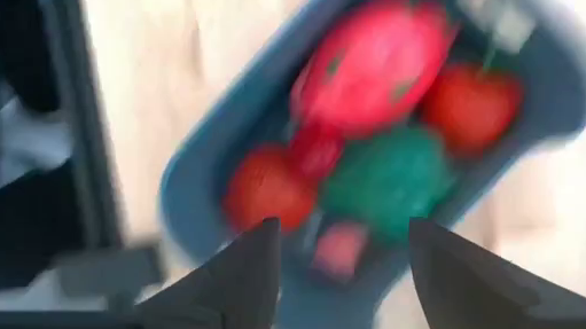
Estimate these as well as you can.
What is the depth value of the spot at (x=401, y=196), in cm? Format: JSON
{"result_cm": 16.1}
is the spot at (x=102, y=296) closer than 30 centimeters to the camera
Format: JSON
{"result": true}
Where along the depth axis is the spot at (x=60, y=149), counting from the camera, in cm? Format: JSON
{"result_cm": 21.1}
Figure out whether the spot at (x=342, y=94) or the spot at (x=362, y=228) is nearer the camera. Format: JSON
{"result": "spot at (x=342, y=94)"}
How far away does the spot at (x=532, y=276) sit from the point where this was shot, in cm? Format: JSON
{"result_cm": 6.7}
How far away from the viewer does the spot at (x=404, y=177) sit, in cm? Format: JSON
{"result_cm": 15.9}
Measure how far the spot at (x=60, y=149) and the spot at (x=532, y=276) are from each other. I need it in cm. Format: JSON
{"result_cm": 22.7}
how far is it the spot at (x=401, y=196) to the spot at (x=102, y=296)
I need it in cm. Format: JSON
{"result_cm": 17.4}
